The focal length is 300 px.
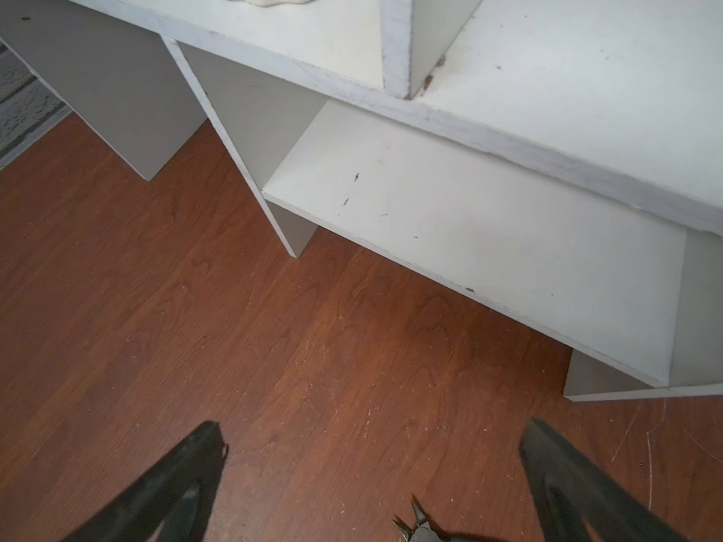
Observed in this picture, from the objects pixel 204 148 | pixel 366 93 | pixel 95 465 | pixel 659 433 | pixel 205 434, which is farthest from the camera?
pixel 204 148

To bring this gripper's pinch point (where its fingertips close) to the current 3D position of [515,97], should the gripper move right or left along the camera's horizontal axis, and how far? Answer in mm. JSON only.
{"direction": "right", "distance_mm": 51}

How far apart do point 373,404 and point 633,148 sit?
0.881 feet

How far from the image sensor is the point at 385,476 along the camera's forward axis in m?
0.274

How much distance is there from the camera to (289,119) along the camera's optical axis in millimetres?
251

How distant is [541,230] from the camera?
223mm

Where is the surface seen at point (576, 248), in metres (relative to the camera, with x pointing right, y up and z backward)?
(0.158, 0.016, -0.215)

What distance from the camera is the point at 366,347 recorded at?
31.9 centimetres

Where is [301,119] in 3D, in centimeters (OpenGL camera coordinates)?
(-5.1, 12.3, -26.4)

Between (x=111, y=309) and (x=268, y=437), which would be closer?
(x=268, y=437)

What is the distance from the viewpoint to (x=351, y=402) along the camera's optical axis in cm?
30.0

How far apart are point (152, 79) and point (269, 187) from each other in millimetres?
263

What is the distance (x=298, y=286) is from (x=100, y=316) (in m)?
0.219

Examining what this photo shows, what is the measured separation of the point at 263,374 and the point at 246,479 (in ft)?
0.279

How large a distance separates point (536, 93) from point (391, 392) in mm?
261

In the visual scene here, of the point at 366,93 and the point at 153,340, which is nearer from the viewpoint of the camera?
the point at 366,93

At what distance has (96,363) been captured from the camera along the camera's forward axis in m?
0.333

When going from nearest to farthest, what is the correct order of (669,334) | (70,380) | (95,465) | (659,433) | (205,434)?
1. (205,434)
2. (669,334)
3. (659,433)
4. (95,465)
5. (70,380)

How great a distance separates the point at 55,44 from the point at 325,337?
0.363 meters

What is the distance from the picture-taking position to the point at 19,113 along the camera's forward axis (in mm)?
502

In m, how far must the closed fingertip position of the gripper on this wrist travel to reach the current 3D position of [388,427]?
0.213

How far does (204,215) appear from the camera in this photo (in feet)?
1.295

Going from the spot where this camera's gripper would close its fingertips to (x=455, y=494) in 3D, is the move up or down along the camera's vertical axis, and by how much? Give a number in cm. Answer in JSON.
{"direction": "down", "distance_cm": 13.3}

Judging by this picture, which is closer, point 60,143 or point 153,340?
point 153,340

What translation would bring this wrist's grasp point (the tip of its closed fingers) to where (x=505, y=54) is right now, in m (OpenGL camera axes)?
(0.052, 0.129, -0.020)

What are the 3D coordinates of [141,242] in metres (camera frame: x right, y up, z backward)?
(-0.268, 0.033, -0.386)

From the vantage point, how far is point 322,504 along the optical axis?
0.271 m
